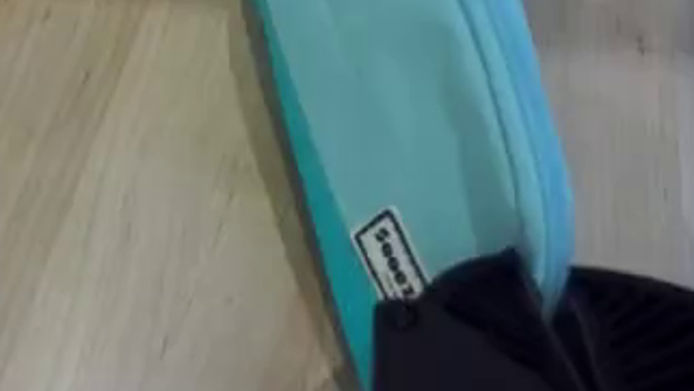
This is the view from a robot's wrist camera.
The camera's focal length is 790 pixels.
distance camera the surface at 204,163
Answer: 287 mm
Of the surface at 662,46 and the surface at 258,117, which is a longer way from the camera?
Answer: the surface at 662,46
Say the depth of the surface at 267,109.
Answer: 303 mm
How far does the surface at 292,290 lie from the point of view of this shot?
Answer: 272 mm
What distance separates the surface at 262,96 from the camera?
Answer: 305 mm
